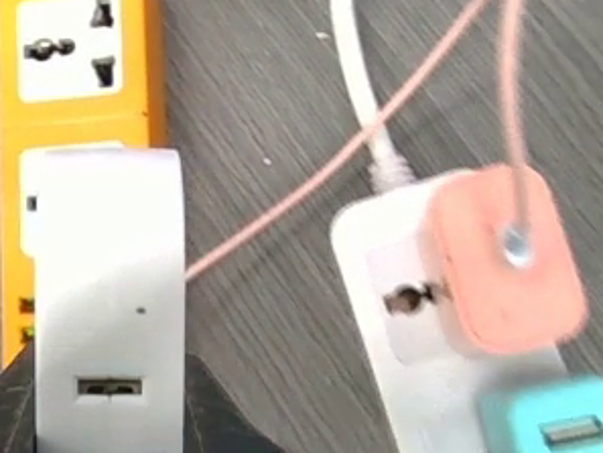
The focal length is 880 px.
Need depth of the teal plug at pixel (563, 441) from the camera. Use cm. 20.5 centimeters
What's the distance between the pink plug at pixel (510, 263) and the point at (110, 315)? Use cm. 13.2 centimeters
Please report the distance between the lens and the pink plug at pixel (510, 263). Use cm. 21.3 centimeters
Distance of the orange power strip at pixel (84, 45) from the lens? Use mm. 272 millimeters
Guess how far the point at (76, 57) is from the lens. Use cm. 27.1 centimeters
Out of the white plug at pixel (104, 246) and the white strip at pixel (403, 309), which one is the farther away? the white strip
